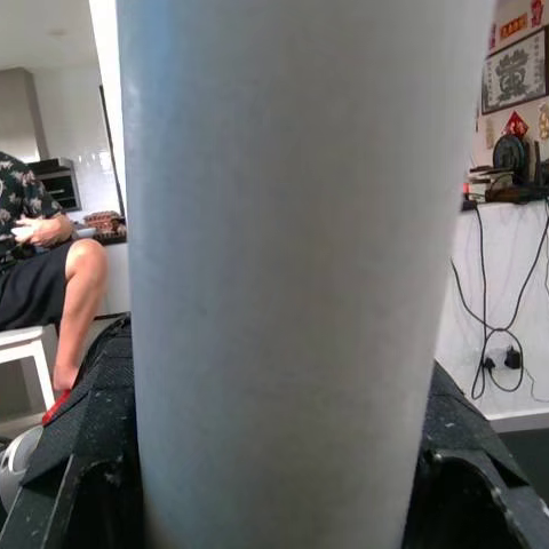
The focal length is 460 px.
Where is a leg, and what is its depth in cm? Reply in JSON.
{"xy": [287, 276], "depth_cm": 5.0}
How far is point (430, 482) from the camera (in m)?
0.06
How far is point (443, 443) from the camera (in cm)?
6.2
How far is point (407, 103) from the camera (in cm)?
4.7
